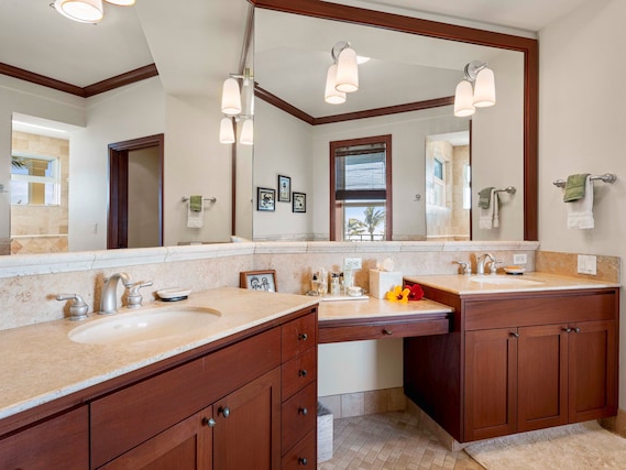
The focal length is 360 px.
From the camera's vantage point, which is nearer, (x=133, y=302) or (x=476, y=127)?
(x=133, y=302)

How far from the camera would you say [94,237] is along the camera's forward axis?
4.36 feet

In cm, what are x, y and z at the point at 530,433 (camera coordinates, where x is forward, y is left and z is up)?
(201, -123, -112)

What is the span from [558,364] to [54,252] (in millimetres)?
2429

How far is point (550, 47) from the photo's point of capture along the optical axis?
2503 millimetres

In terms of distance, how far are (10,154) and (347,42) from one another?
188 centimetres

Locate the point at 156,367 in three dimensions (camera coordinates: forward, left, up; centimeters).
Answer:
(89, 39, -33)

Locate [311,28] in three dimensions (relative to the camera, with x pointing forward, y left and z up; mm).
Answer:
(2188, 7, 1268)

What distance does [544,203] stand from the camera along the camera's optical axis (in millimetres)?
2529

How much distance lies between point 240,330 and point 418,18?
7.67ft

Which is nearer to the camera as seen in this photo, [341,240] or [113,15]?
[113,15]

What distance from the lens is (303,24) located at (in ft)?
7.12

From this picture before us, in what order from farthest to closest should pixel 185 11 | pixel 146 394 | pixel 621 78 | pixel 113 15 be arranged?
1. pixel 621 78
2. pixel 185 11
3. pixel 113 15
4. pixel 146 394

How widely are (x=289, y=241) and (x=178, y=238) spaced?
702 millimetres

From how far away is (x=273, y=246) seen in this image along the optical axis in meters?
2.10

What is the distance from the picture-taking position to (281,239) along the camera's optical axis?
218 centimetres

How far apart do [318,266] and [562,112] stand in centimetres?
193

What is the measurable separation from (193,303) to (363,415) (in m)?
1.48

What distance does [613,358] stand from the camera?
6.71 feet

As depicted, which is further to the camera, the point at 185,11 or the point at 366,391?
the point at 366,391

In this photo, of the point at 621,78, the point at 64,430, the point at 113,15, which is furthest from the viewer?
the point at 621,78

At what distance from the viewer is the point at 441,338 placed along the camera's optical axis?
77.5 inches

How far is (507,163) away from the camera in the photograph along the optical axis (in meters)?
2.59
